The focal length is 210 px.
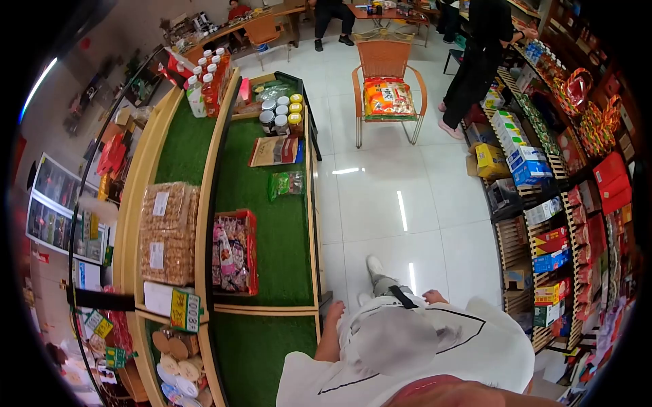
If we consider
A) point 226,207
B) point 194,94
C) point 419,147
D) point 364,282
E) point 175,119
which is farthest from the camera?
point 419,147

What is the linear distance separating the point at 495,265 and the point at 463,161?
1.00 meters

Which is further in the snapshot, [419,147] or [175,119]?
[419,147]

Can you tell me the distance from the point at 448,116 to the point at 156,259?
2.24 meters

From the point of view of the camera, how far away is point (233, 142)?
1.19 m

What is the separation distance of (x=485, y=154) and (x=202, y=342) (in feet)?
7.08

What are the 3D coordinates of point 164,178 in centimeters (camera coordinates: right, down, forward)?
(-69.0, -10.6, 65.4)

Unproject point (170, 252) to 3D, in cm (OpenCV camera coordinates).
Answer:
(-47.4, 14.3, 46.9)

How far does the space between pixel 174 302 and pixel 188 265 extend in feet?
0.45

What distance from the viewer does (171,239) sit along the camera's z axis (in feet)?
1.59

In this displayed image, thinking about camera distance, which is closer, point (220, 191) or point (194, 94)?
point (194, 94)

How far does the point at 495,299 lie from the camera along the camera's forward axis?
120.2cm

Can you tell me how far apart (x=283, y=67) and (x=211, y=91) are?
230.9 centimetres

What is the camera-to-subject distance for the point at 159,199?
0.51 m

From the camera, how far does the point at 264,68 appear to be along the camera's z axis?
98.89 inches

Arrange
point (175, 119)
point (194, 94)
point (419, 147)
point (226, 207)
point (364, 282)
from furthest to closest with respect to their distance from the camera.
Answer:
point (419, 147), point (364, 282), point (226, 207), point (175, 119), point (194, 94)

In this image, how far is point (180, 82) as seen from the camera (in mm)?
765

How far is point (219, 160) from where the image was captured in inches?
28.62

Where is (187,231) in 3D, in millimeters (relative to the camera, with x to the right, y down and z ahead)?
(-446, 83, 534)

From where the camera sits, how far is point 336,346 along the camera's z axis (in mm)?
511

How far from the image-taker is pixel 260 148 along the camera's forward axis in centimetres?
111.3

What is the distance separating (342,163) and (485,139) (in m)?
1.37

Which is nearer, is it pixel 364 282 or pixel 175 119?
pixel 175 119
